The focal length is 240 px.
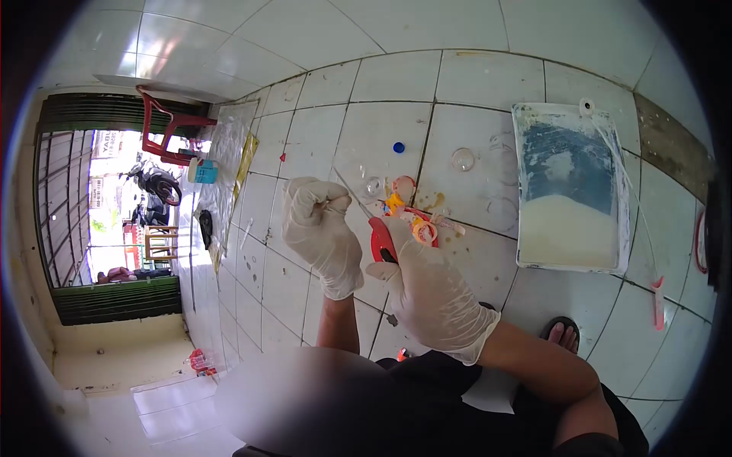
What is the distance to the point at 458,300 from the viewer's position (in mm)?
191

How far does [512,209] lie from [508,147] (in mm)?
153

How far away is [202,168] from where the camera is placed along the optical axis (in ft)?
4.19

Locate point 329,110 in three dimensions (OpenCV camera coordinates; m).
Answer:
(-0.133, -0.446, 0.761)

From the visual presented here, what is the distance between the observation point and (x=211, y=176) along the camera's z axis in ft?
4.38

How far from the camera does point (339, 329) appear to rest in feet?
0.99

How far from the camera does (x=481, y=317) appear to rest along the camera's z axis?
0.19 m

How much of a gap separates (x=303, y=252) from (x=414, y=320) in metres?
0.12

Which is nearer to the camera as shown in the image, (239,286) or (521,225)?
(521,225)

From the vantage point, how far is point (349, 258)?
9.35 inches

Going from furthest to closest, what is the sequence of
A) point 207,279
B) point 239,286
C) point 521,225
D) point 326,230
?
point 207,279
point 239,286
point 521,225
point 326,230

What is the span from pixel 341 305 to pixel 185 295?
3.14 m

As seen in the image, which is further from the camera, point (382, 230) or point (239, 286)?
point (239, 286)

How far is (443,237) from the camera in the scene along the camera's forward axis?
55.2 centimetres

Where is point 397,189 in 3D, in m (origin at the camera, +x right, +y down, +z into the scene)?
(0.084, -0.115, 0.615)

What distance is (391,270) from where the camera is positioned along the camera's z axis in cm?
22.1

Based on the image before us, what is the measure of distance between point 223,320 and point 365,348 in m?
1.31

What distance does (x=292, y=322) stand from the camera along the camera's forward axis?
0.91 meters

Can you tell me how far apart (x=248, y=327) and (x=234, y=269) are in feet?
1.14

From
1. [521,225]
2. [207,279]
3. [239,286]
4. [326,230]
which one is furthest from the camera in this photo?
[207,279]

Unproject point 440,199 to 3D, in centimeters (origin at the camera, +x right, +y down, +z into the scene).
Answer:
(18.4, -8.3, 55.5)

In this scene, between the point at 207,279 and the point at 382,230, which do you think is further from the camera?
the point at 207,279

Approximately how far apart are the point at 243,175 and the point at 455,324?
4.120 feet
